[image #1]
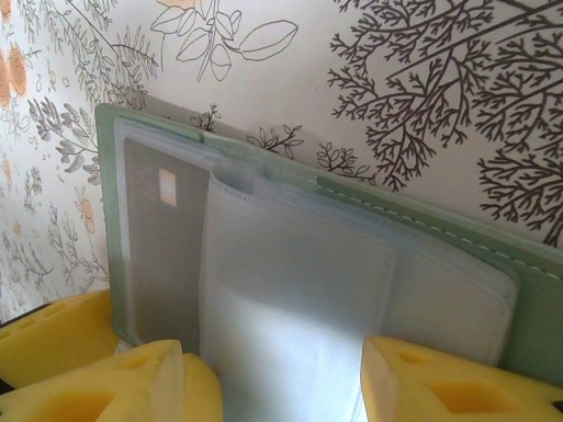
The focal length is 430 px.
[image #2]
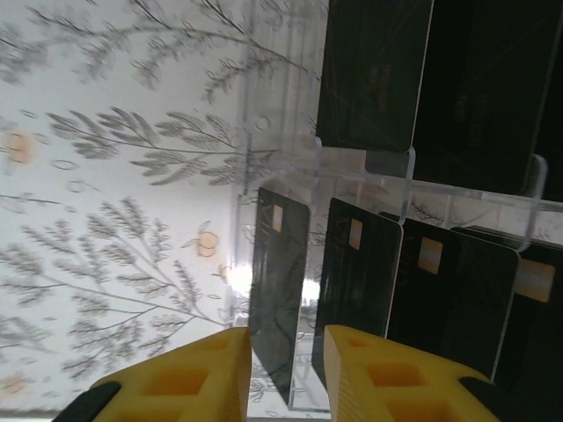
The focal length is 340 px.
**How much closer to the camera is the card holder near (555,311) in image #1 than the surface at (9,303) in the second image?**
10.1cm

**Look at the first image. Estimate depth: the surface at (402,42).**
8.1cm

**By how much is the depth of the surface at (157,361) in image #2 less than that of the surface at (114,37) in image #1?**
8.5cm

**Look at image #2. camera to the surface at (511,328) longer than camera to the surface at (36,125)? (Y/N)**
N

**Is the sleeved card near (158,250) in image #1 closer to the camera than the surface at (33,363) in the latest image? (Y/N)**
Y

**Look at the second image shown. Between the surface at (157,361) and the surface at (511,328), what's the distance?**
9.8cm

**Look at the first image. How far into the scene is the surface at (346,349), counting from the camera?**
10.3cm

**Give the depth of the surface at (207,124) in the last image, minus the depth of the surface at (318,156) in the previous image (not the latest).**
6.4cm

